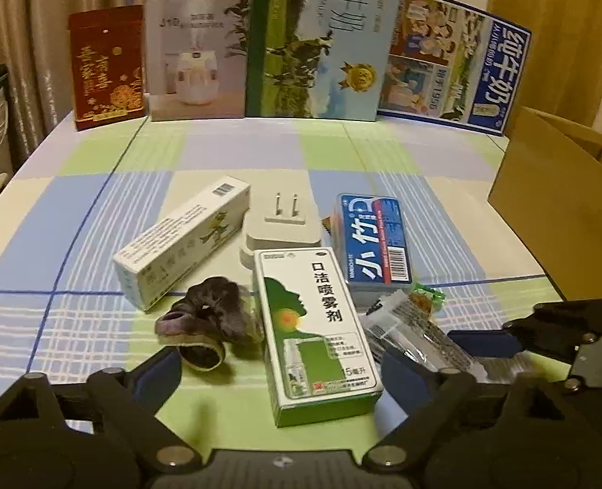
**Question:** Would the desk located at (63, 228) be farther from the viewpoint than the green spray box located at (316, 330)?
**Answer:** Yes

**Question:** distance the spot at pixel (155, 71) and the desk located at (63, 228)
In cm, please. Round it. Answer in a sentence.
**Answer:** The actual distance between the spot at pixel (155, 71) and the desk located at (63, 228) is close to 25 cm.

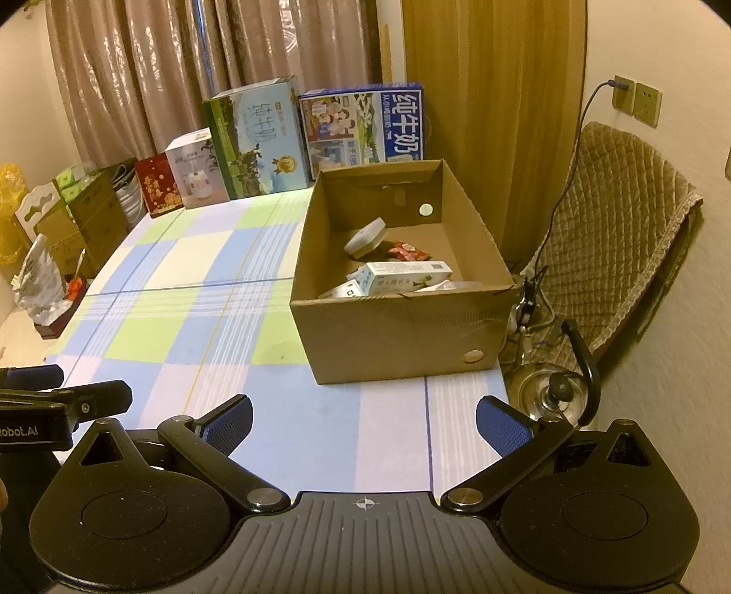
**Question:** Would the round white container located at (366, 238) be farther from the viewpoint than the quilted chair located at (617, 238)?
**Answer:** No

**Question:** distance the quilted chair located at (617, 238) and the kettle located at (553, 389)
In cm, please. Round it. Answer in a sentence.
**Answer:** The actual distance between the quilted chair located at (617, 238) and the kettle located at (553, 389) is close to 40 cm.

